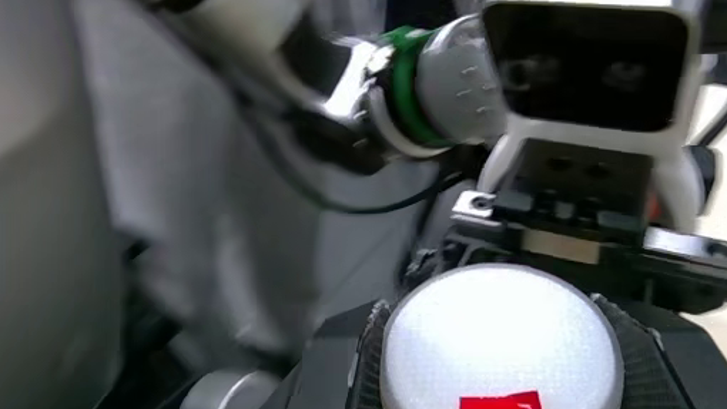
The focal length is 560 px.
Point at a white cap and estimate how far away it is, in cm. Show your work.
Location: (488, 332)
Edges: (383, 387), (619, 405)
Size in the image = sqrt((619 - 383)**2 + (405 - 387)**2) = 237 px
Physical size ~ 3.3 cm
Depth = focal length * physical size / size in the image = 560 * 3.3 / 237 = 7.8 cm
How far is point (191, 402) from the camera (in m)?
0.435
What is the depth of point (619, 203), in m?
0.135
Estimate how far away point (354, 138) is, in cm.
32.5
